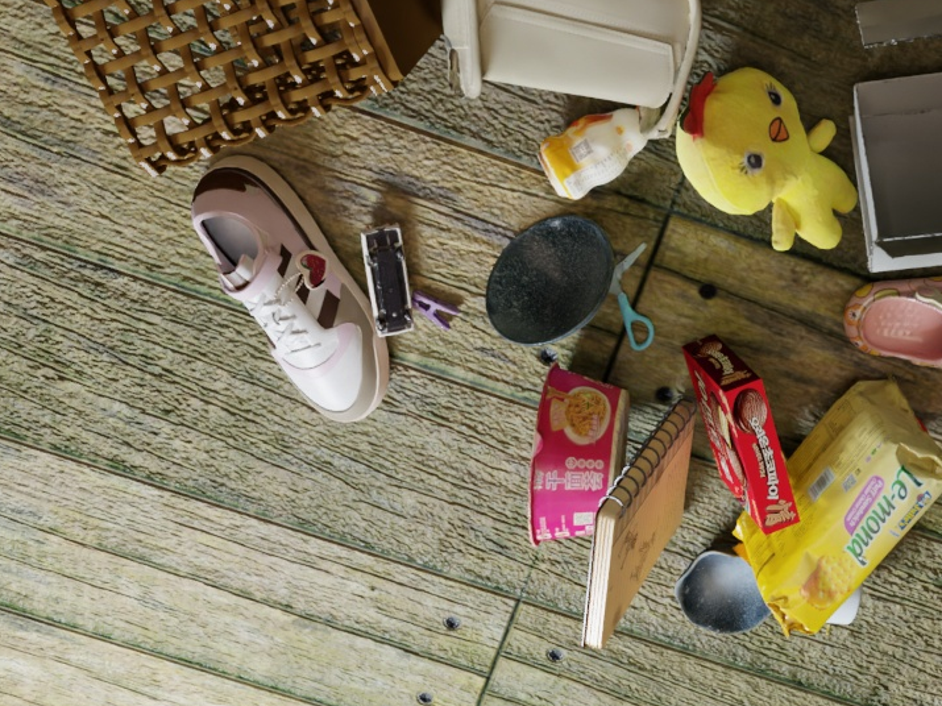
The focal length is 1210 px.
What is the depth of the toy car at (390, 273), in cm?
117.8
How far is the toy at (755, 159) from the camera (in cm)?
106.3
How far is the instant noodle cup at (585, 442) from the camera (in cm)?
116.5
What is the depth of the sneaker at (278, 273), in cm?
115.6
